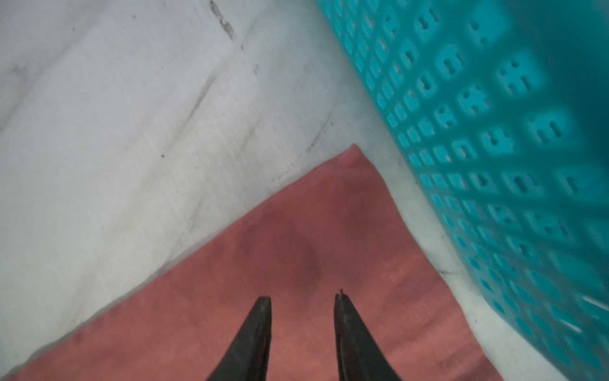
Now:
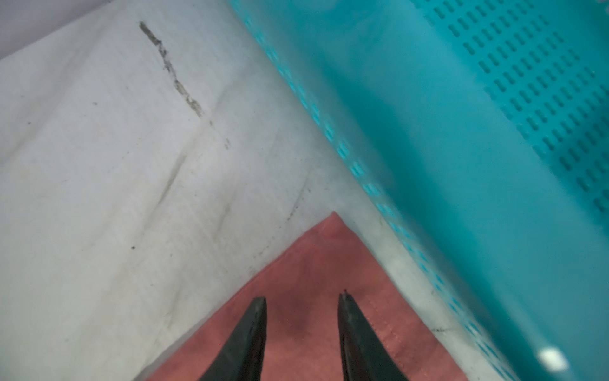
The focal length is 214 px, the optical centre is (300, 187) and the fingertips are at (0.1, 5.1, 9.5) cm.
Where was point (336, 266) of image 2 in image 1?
[350, 196]
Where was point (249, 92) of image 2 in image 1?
[282, 20]
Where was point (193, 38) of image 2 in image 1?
out of view
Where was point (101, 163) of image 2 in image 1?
[137, 74]
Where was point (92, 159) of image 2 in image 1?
[129, 70]
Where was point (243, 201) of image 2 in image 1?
[267, 126]
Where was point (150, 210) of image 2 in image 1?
[180, 124]
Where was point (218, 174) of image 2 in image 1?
[245, 98]
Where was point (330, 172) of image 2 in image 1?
[355, 109]
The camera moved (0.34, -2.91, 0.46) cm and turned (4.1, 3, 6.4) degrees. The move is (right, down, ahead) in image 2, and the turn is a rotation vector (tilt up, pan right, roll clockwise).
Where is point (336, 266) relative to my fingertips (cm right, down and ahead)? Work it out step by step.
Match in image 1: (350, 196)
Lens distortion: small, but non-square pixels can throw off triangulation
Depth ≈ 11.9 cm
Right of the camera ≈ 2.0 cm
Down from the camera ≈ 4.1 cm
Offset = (right, down, depth) − fingertips = (2.0, 4.1, 11.9) − (0.1, 5.1, 9.5) = (1.9, -1.0, 2.4) cm
Would the fingertips close on that exact spot? no
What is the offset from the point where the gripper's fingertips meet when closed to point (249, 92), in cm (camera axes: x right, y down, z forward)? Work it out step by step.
Match in image 1: (282, 20)
Lens distortion: small, but non-square pixels can throw off triangulation
Depth ≈ 13.2 cm
Right of the camera ≈ -3.1 cm
Down from the camera ≈ -5.5 cm
Offset = (right, down, depth) − fingertips = (-3.1, -5.5, 13.2) − (0.1, 5.1, 9.5) = (-3.2, -10.6, 3.7) cm
Would the fingertips close on that exact spot? no
